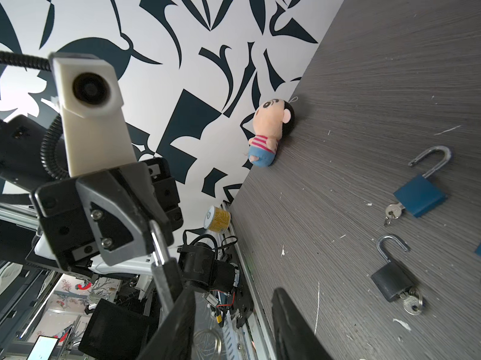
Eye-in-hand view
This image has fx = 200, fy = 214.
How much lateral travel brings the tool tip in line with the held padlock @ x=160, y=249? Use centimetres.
Left: 3.7cm.
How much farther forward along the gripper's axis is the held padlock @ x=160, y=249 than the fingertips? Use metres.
0.017m.
